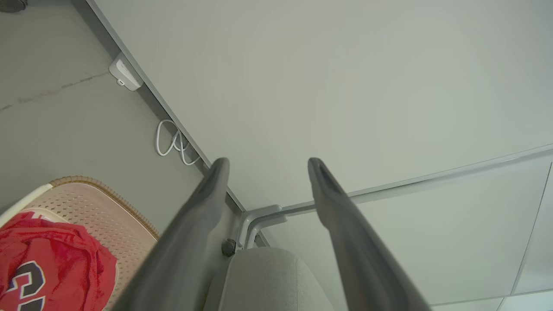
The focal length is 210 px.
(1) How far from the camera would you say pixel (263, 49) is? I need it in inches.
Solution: 22.2 in.
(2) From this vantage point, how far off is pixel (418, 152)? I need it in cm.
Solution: 71.4 cm.
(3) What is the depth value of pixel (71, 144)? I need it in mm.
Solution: 457 mm.
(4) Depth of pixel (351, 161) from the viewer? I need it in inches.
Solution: 29.7 in.
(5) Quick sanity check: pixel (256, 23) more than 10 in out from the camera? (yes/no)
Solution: Yes.
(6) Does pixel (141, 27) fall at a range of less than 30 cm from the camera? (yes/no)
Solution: No.
